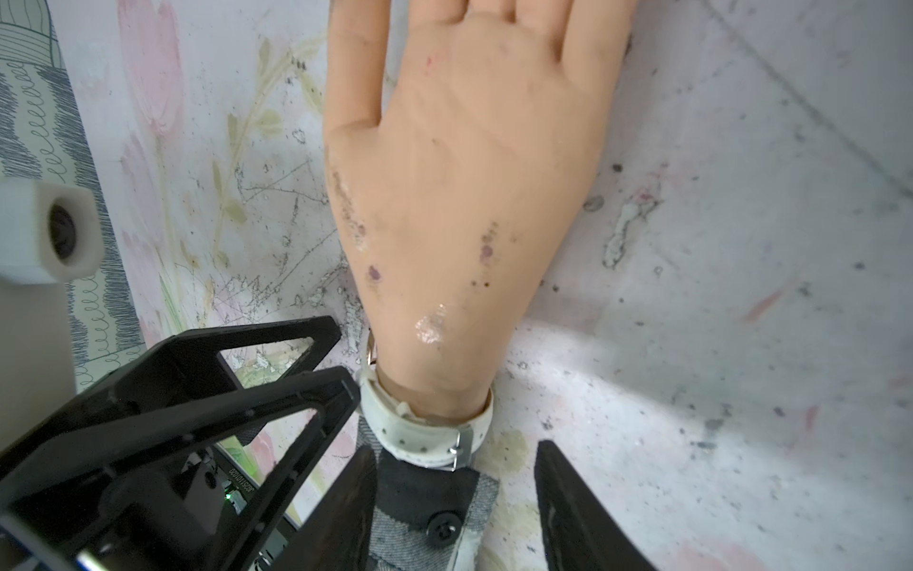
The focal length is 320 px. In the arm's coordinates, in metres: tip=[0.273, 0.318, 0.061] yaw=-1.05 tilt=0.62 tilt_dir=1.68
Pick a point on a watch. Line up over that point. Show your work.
Watch: pixel (425, 435)
Going straight down, the gripper lands at: (489, 418)
Gap right in the image ≈ -0.015 m
Gap up in the image ≈ -0.002 m
Image right, in the arm's axes = (cos(yaw), sin(yaw)) = (cos(-1.05), sin(-1.05)) = (0.498, -0.867)
Image up, in the arm's axes = (-sin(yaw), cos(yaw)) = (0.867, 0.498)
Move = gap right × image right + gap up × image up = -0.015 × (0.498, -0.867) + (-0.002) × (0.867, 0.498) = (-0.009, 0.012) m
Target = tip + move = (0.273, 0.318) + (-0.009, 0.012) = (0.264, 0.330) m
Distance to move = √((-0.009)² + 0.012²) = 0.015 m
Already lined up (within 0.02 m)? 0.015 < 0.02, so yes
